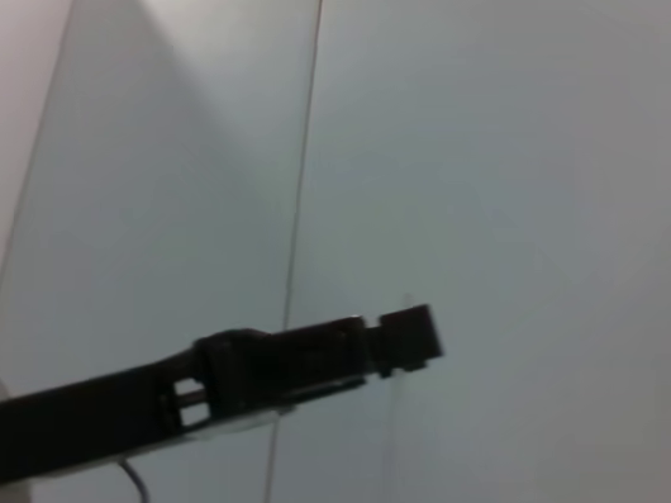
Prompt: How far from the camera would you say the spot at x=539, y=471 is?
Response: Its depth is about 0.522 m.

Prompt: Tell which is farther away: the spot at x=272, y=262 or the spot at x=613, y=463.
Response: The spot at x=272, y=262 lies farther out.

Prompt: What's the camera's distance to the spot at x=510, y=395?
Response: Roughly 0.552 m from the viewpoint.

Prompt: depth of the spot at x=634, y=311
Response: Maybe 0.533 m.

